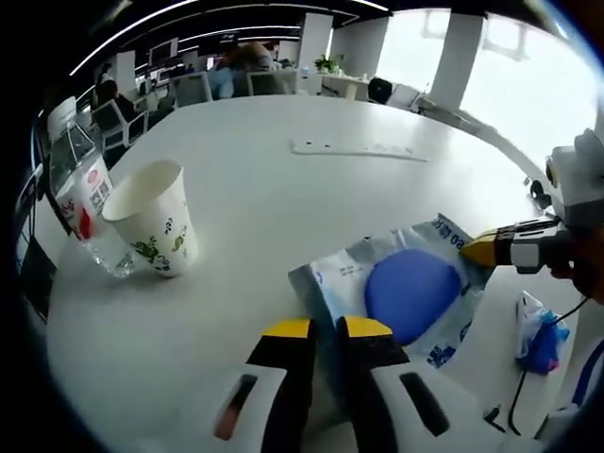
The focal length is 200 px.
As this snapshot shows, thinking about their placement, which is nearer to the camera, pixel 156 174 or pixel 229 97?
pixel 156 174

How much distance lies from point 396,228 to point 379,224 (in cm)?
2.1

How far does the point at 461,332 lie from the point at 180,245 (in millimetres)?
250

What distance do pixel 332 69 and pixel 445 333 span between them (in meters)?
3.60

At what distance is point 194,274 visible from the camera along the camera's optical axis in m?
0.15

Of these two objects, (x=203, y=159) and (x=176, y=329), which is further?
(x=203, y=159)

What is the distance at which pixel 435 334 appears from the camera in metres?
0.13

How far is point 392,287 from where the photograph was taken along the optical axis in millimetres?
153

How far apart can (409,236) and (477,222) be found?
0.18 m

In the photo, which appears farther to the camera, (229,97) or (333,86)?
(333,86)

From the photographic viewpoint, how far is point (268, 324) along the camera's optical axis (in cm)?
13.2

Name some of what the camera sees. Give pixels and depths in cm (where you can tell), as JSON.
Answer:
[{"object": "water bottle", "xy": [80, 193]}, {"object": "black cable", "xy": [511, 415]}, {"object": "white table", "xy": [283, 188], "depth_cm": 24.0}, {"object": "small blue-and-white packet", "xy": [538, 326]}, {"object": "flat white strip", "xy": [359, 149], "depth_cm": 35.1}, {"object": "paper cup", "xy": [151, 217], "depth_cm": 9.2}]

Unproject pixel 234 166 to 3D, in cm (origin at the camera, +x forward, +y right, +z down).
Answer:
(26.4, -12.8, -9.8)

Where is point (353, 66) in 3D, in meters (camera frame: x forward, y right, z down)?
(3.511, 0.773, -3.981)

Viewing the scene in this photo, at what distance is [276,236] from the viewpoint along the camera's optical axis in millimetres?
189

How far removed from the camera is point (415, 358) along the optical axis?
0.12 metres

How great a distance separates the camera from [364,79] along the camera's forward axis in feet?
8.23

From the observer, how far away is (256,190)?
232 millimetres
